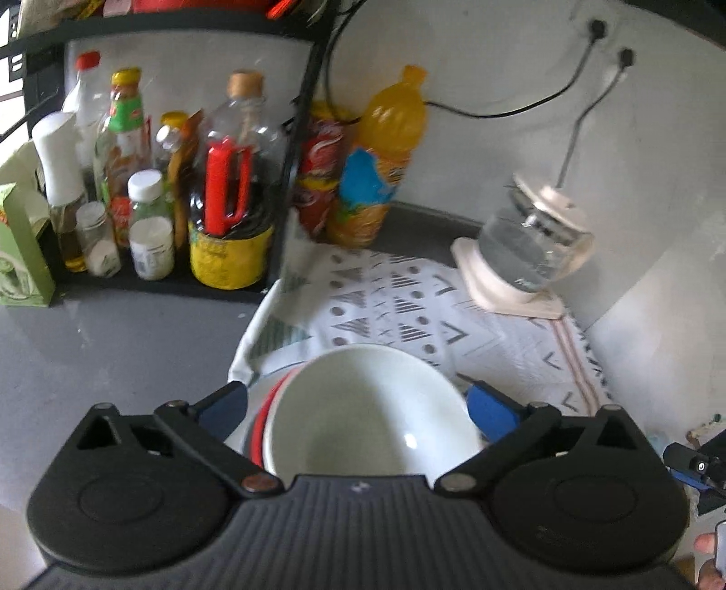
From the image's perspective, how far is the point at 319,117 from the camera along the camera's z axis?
14.95 inches

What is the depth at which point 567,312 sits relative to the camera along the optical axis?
0.610 m

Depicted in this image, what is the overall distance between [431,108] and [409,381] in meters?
0.398

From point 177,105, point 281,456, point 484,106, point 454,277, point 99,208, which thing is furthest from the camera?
point 454,277

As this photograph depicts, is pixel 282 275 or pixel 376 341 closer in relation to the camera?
pixel 282 275

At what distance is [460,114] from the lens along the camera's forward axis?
42.3 cm

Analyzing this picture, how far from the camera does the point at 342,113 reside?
393 mm

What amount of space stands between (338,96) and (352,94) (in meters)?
0.020

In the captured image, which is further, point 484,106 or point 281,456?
point 484,106

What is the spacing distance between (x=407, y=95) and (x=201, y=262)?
313 millimetres

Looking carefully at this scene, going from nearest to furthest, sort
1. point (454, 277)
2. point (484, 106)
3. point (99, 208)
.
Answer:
point (99, 208), point (484, 106), point (454, 277)

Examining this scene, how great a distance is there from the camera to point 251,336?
0.347 m

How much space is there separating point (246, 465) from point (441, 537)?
0.044 metres

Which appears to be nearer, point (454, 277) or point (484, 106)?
point (484, 106)

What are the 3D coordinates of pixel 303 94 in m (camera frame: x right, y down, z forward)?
(-0.048, -0.184, 0.257)

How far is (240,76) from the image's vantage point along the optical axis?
236 mm

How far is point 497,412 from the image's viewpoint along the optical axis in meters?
0.111

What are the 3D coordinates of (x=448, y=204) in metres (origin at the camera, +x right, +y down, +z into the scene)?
(0.165, -0.179, 0.585)

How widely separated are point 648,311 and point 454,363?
0.931 meters

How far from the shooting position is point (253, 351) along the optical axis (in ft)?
1.175

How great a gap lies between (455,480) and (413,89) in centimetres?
42.3

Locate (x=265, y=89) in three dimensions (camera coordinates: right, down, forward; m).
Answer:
(-0.123, -0.281, 0.372)

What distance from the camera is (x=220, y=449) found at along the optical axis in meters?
0.070
